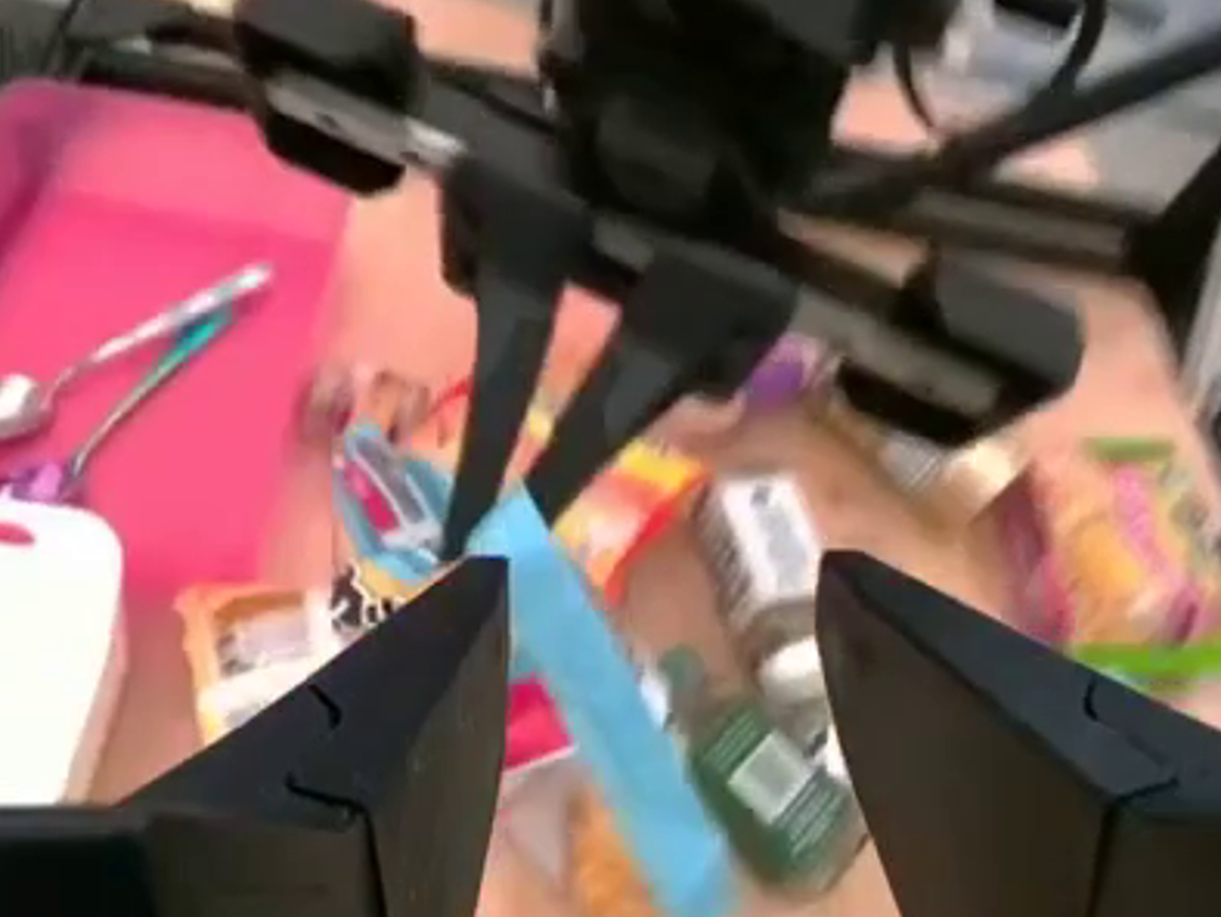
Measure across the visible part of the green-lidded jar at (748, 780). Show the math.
Real size ≈ 8.7 cm
Opposite edges: (673, 708), (840, 869)
Size in the image = √((840 - 673)² + (869 - 708)²) = 232 px
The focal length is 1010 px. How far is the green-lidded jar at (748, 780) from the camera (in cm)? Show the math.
Distance from the camera = focal length × real size / size in the image = 1010 × 8.7 / 232 = 37.9 cm
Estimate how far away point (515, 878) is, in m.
0.398
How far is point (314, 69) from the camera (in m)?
0.212
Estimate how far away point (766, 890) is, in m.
0.410
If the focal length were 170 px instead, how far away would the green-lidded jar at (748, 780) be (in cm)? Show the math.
Distance from the camera = focal length × real size / size in the image = 170 × 8.7 / 232 = 6.4 cm
